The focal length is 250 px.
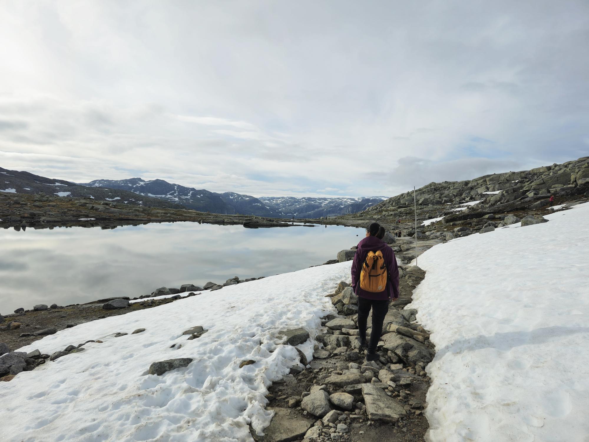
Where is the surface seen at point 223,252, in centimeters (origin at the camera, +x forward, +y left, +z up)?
(4666, 1292, -585)

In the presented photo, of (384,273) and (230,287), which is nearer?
(384,273)

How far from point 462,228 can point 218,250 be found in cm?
4018

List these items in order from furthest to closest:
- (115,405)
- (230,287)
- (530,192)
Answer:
(530,192) → (230,287) → (115,405)

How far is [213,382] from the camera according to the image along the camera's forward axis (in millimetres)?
5684

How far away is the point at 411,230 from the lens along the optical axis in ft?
149

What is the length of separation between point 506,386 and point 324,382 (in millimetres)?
3493

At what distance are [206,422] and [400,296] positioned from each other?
30.9 feet

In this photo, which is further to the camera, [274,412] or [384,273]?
[384,273]

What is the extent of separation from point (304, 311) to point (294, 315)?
0.53 m

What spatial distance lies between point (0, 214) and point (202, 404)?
114 m

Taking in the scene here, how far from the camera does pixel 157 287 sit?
974 inches

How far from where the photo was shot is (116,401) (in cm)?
489

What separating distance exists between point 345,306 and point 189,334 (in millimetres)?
5838

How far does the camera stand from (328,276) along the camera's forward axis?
15484mm

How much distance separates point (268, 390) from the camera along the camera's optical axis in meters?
5.72

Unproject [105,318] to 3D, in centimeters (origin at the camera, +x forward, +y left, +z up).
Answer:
(1315, 973, -505)

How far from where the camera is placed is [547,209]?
113ft

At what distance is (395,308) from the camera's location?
10289mm

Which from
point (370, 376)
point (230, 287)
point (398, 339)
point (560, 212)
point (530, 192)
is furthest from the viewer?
point (530, 192)

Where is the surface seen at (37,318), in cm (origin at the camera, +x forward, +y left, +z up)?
(1462, 1476, -560)

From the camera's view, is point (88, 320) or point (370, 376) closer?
point (370, 376)

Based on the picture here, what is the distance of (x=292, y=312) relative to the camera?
1000cm
